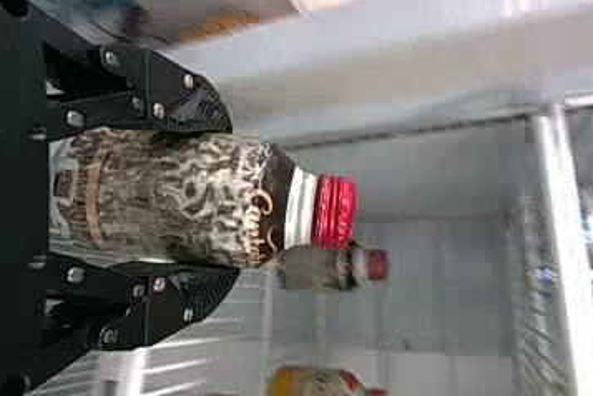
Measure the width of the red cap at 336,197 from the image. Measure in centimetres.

1.7 centimetres

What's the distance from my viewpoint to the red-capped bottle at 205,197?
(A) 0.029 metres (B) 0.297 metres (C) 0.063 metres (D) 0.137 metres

D

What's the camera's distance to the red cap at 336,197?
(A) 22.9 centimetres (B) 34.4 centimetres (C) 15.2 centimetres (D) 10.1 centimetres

C

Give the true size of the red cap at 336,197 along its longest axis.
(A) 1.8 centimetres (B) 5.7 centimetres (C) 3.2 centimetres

C

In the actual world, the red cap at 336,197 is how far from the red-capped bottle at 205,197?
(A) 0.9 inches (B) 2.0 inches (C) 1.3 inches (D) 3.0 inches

B

